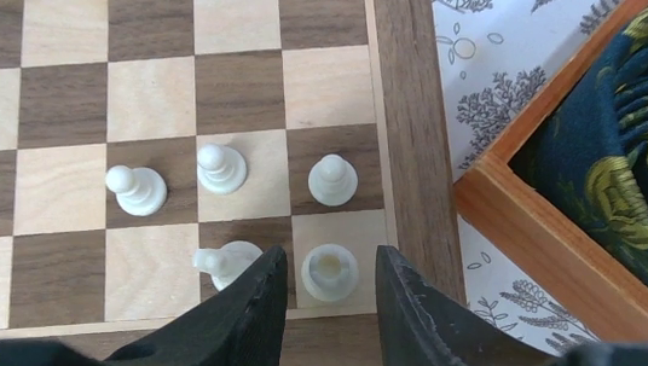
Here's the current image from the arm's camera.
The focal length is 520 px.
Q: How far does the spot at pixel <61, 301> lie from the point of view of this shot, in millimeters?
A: About 167 mm.
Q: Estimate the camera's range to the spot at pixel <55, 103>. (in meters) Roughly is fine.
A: I'd estimate 0.18 m.
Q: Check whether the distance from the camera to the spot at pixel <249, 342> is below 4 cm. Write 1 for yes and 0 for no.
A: 0
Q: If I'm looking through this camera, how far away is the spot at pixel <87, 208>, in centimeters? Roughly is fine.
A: That's 17 cm.
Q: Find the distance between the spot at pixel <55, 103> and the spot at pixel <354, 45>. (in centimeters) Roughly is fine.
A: approx 11 cm
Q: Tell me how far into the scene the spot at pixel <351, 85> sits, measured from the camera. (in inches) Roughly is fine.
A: It's 7 in away.
